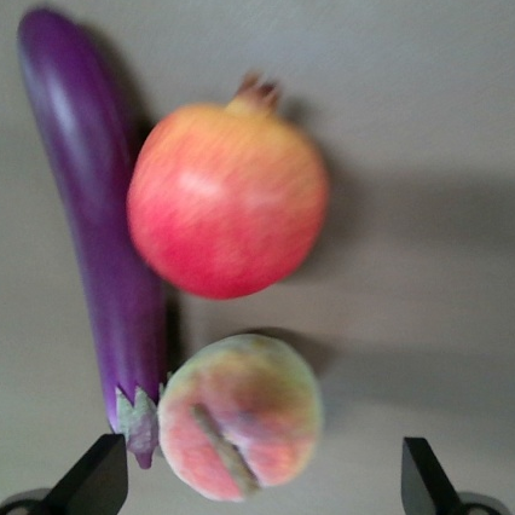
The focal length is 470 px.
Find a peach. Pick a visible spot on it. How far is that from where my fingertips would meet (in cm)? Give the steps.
Where the fingertips would meet: at (268, 447), depth: about 16.4 cm
Peach: at (241, 408), depth: about 19.5 cm
Forward = object depth - fingertip depth = 19.5 - 16.4 = 3.1 cm
Right of the fingertips: about -1.3 cm
Down from the fingertips: about -0.5 cm
Distance = sqrt(forward^2 + right^2 + down^2) = sqrt(3.1^2 + (-1.3)^2 + (-0.5)^2) = 3.4 cm
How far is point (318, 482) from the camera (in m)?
0.281
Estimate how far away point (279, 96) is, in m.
0.202
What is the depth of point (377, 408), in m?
0.253
